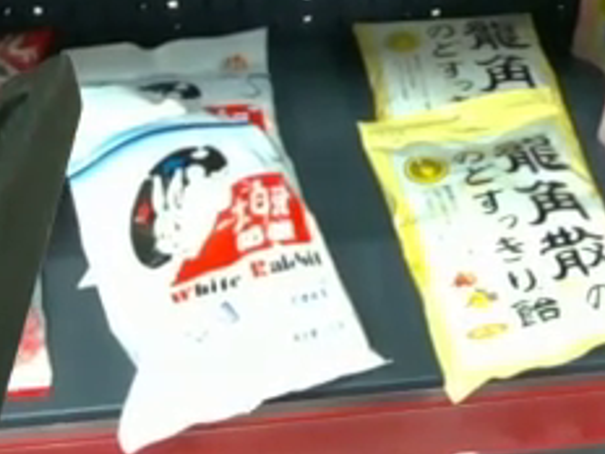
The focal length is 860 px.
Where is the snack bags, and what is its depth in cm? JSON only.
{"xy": [509, 210], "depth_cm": 42.9}
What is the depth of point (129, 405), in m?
0.36
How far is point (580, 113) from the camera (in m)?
0.50
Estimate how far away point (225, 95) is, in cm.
48.3
